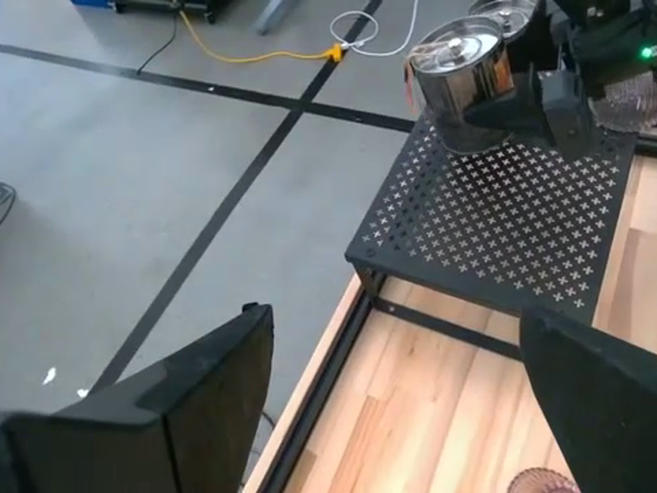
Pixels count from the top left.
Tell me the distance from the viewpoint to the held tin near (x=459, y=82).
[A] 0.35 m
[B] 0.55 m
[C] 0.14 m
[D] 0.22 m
A
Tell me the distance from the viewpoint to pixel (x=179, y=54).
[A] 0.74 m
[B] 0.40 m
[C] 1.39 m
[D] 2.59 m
D
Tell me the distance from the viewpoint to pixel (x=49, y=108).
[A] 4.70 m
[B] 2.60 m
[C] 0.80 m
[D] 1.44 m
B
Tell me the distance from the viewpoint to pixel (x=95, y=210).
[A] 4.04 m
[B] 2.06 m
B
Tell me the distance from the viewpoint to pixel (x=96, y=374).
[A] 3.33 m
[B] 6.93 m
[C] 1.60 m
C
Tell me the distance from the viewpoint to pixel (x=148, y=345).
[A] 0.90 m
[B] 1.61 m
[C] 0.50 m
B
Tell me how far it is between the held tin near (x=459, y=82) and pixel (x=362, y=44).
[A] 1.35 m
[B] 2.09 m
B
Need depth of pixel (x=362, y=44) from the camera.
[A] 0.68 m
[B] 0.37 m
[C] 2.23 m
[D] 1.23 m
C
